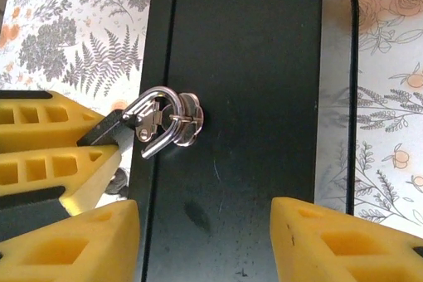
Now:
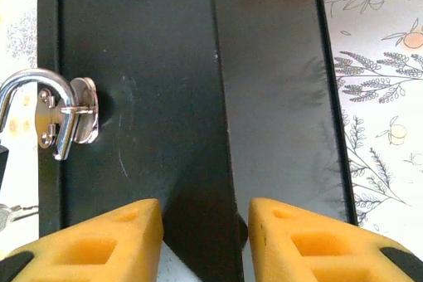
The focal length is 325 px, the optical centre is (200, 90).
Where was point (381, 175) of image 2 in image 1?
[386, 194]
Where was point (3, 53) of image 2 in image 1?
[18, 64]
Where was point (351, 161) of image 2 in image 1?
[360, 180]
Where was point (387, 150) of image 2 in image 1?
[392, 172]
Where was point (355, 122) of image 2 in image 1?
[364, 147]
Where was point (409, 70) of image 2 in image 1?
[411, 106]
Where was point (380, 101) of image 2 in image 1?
[386, 130]
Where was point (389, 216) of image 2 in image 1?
hidden
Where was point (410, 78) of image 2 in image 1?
[412, 112]
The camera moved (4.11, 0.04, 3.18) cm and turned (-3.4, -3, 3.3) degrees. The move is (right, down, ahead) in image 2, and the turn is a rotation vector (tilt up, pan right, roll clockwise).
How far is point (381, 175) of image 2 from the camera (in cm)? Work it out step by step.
In image 1: (386, 194)
Lens distortion: small
Without the rotation = (386, 194) rotated by (3.4, 3, -3.3) degrees = (411, 165)
Disparity in x = 411 - 381 = 30 px
Pixels from centre = 411 - 200 = 211 px
Depth = (focal length × move right - pixels from centre × move ahead) / disparity = (325 × 4.11 - 211 × 3.18) / 30 = (1335.75 - 670.98) / 30 = 664.77 / 30 = 22.2 cm
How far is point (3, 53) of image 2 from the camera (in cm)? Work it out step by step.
In image 1: (18, 64)
Lens distortion: small
Without the rotation = (18, 64) rotated by (3.4, 3, -3.3) degrees = (37, 55)
Disparity in x = 37 - 3 = 34 px
Pixels from centre = 37 - 200 = -163 px
Depth = (focal length × move right - pixels from centre × move ahead) / disparity = (325 × 4.11 - (-163) × 3.18) / 34 = (1335.75 - (-518.34)) / 34 = 1854.09 / 34 = 54.5 cm
